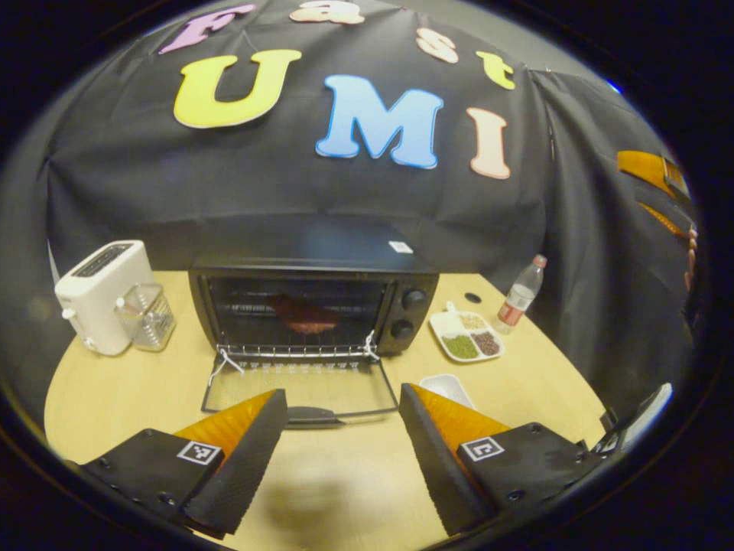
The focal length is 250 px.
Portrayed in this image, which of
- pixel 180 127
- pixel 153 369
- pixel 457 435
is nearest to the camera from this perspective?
pixel 457 435

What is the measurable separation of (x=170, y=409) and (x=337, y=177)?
67.3cm

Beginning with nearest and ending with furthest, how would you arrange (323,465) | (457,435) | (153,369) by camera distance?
(457,435) → (323,465) → (153,369)

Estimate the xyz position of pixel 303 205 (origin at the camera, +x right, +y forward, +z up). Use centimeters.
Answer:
(-16.0, 59.7, 20.8)

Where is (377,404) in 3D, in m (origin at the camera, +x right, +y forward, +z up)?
(0.022, 0.332, -0.226)

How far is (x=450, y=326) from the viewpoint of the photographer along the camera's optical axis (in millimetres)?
510

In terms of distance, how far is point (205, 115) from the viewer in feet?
1.234

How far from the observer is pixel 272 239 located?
0.373 meters

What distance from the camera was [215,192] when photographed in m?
0.493

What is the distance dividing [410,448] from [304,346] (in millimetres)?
255

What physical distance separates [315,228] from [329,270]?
192mm

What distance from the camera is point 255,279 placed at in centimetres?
27.7

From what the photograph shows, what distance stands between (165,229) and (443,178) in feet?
2.652

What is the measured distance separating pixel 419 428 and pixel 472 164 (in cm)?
81.0

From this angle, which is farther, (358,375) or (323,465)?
(358,375)

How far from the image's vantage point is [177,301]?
1.441ft

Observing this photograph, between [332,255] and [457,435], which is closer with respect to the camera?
[457,435]

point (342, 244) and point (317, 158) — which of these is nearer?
point (342, 244)

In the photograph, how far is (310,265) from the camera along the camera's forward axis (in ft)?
0.978

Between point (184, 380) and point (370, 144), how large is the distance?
2.381 ft

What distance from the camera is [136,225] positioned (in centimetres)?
43.3

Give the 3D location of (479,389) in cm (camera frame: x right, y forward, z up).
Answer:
(21.5, 37.3, -23.5)

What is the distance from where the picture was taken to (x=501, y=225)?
786 millimetres
